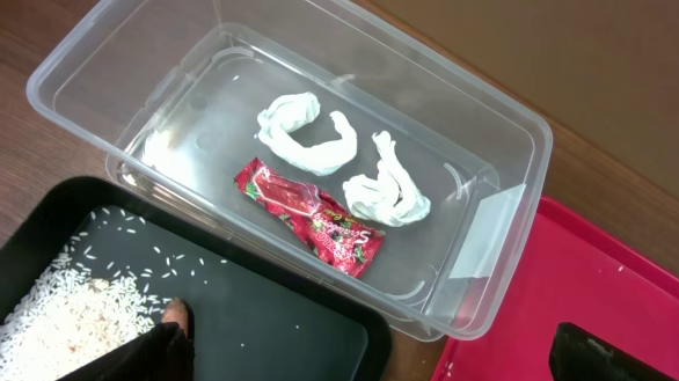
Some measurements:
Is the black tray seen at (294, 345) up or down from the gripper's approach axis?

You'd move down.

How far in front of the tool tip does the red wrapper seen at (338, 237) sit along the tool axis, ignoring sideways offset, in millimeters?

208mm or so.

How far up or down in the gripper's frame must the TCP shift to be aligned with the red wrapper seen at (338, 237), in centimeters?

It's 9.1cm down.

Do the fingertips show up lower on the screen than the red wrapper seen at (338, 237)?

Yes.

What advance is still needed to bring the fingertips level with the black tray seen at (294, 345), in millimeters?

155mm from the fingertips.

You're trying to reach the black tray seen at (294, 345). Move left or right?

I'd say left.

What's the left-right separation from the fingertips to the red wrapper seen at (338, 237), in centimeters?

About 2.7cm left, I think.

